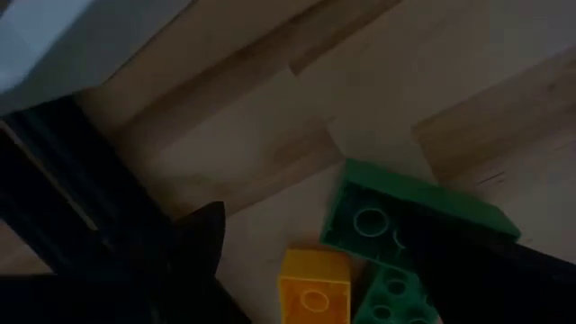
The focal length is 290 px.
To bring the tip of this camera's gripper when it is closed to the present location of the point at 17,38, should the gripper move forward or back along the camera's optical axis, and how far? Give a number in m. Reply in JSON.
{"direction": "back", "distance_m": 0.040}

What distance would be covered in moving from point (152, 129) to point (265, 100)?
59 millimetres

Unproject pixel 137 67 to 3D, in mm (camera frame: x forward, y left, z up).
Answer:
(127, 67, 43)

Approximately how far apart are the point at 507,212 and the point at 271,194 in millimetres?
100

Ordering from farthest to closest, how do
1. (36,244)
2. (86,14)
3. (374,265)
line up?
(36,244), (374,265), (86,14)

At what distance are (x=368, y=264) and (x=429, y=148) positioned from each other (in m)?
0.058

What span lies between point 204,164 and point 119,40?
0.061 m

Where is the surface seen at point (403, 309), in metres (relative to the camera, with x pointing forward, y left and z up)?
(0.126, -0.050, -0.063)

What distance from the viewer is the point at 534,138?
105 millimetres

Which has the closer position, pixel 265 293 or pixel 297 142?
pixel 297 142

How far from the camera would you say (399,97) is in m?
0.109

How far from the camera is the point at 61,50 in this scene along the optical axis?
0.082 meters

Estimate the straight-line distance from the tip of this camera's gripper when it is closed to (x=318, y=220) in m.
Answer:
0.030

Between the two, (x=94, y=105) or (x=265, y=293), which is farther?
(x=265, y=293)

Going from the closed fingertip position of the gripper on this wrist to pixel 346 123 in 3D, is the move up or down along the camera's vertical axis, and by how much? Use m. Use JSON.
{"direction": "up", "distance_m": 0.035}

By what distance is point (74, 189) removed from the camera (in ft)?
0.454

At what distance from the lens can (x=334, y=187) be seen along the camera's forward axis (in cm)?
12.9

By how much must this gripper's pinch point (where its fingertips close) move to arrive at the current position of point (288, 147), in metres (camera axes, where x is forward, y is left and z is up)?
(0.017, 0.011, 0.027)

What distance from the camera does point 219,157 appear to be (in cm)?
13.6

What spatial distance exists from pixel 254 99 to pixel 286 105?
0.55 inches

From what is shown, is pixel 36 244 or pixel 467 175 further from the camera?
pixel 36 244

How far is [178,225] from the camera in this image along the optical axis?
82 mm

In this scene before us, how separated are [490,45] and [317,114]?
64mm

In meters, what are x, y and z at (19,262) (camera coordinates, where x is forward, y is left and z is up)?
(0.181, 0.170, -0.061)

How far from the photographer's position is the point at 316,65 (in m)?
0.111

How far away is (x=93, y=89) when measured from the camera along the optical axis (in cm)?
13.6

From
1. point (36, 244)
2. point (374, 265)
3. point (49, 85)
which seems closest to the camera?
point (49, 85)
